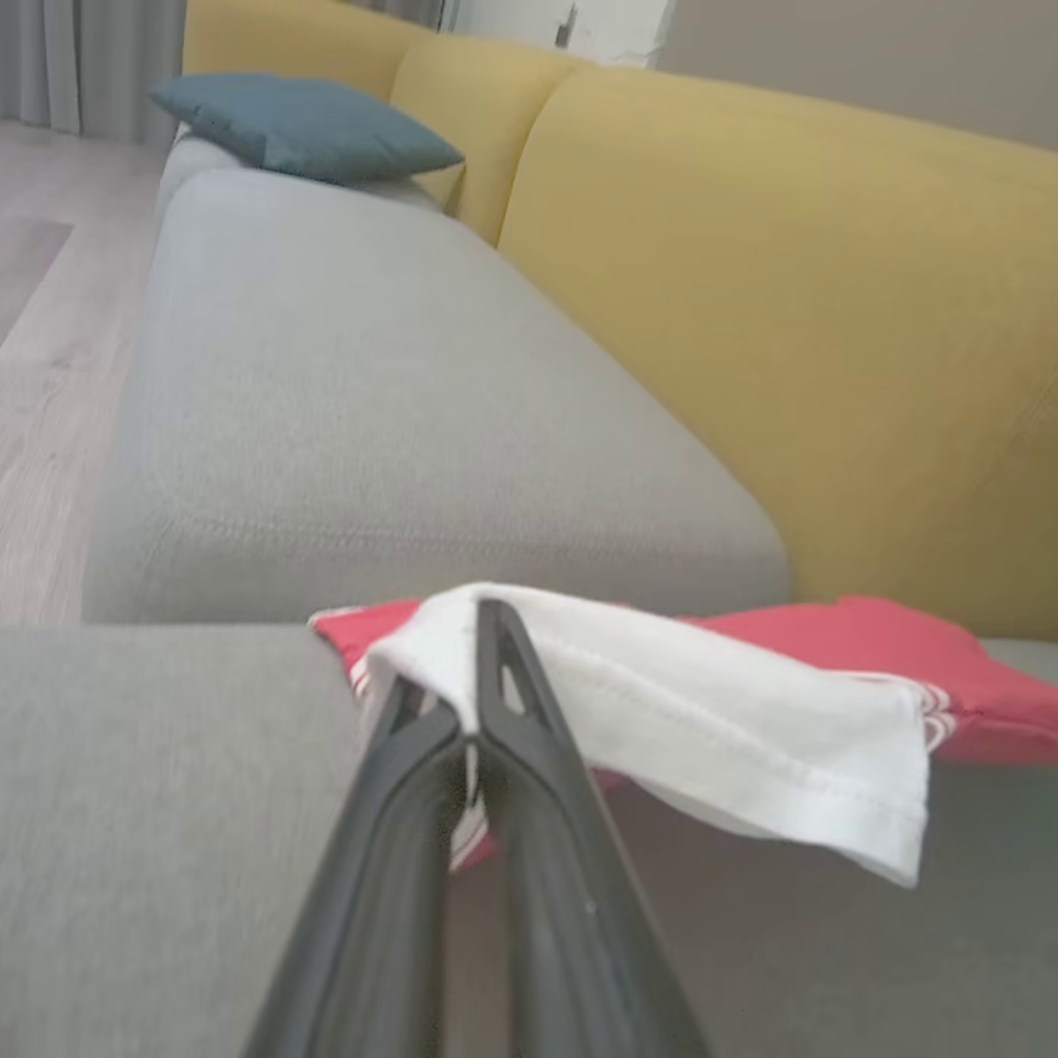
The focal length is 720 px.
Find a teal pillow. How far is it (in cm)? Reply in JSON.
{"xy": [303, 124], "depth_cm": 132.0}
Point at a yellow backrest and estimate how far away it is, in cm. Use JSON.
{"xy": [848, 325], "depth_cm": 63.8}
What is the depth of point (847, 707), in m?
0.152
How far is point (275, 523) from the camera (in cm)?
45.2
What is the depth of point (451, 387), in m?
0.616
